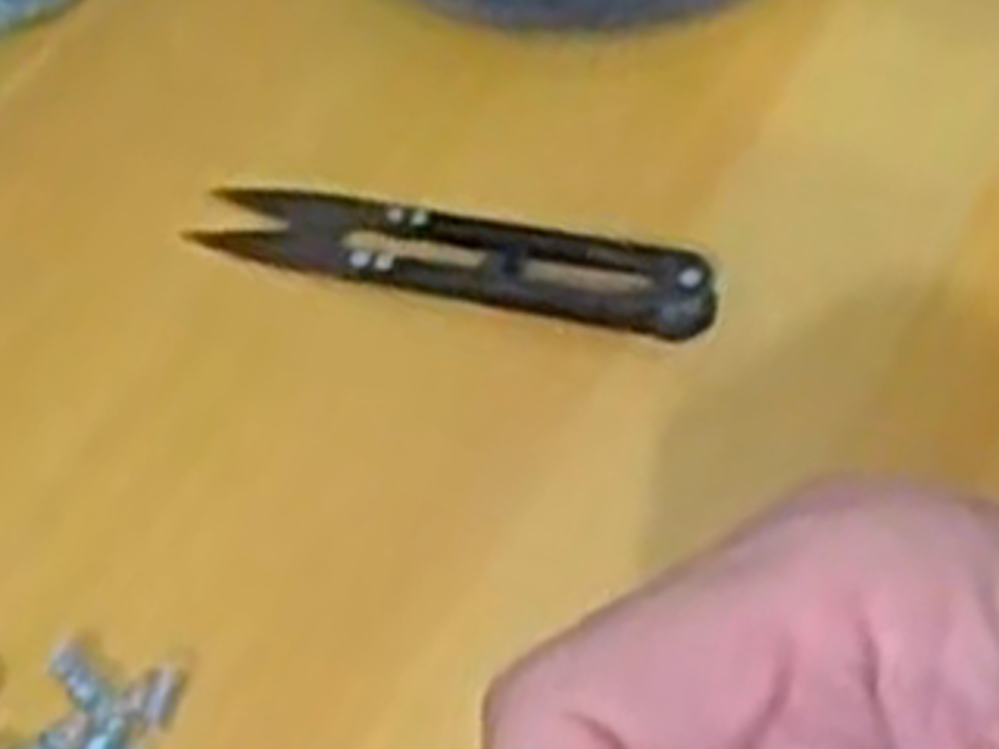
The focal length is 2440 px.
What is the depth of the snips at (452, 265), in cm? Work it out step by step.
Edges: (200, 228), (718, 312)
Real span ≈ 9.7 cm
Span in pixels = √((718 − 200)² + (312 − 228)²) = 525 px
Depth = focal length × real span ÷ span in pixels = 2440 × 9.7 ÷ 525 = 45.1 cm
